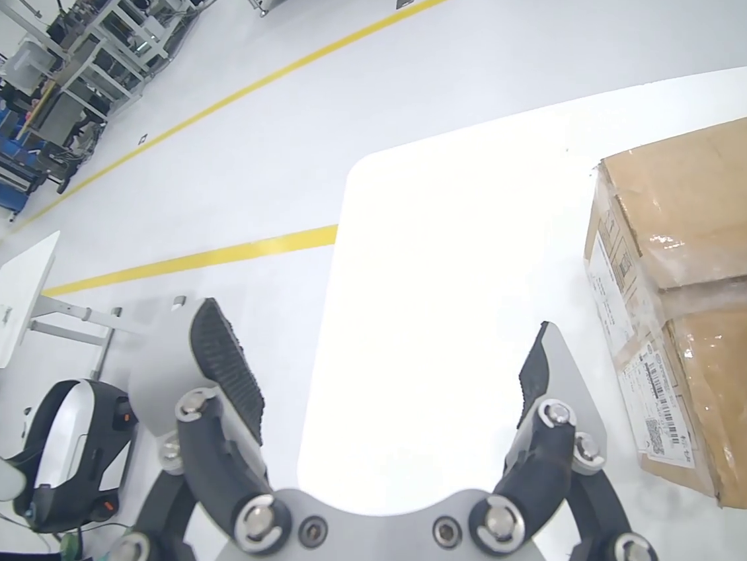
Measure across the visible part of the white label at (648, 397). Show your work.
Actual span ≈ 8.1 cm
Opposite edges: (635, 356), (671, 464)
Span in the image = sqrt((671 - 635)^2 + (464 - 356)^2) = 114 px
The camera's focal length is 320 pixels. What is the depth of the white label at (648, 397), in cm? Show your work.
Distance = focal length * actual span / span in the image = 320 * 8.1 / 114 = 22.7 cm
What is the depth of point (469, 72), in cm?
140.5
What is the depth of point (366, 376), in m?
0.451
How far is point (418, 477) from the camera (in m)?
0.377
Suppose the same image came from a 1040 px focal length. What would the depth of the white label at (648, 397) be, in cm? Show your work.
Distance = focal length * actual span / span in the image = 1040 * 8.1 / 114 = 73.9 cm
